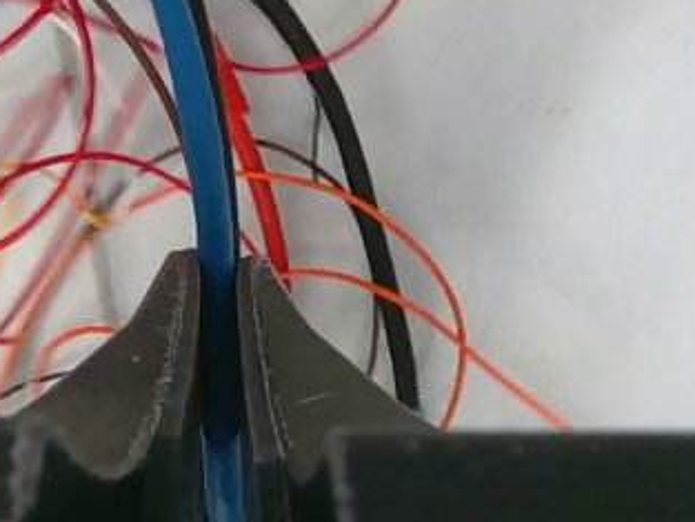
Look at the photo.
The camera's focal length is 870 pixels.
Between point (x=198, y=165) and point (x=487, y=5), which is at greater depth? Answer: Point (x=487, y=5) is the more distant one.
How far into the scene is point (x=620, y=78), counting from the camera? Roughly is fine. Answer: Its depth is about 25 cm.
Quick one: depth of point (x=405, y=314)? Roughly is fine. Answer: About 25 cm from the camera.
Camera distance of point (x=400, y=52)? Roughly is fine. Answer: Estimated at 24 cm.
Distance of point (x=400, y=52) relative to point (x=198, y=165)? Roughly is fine. Answer: Estimated: 12 cm.
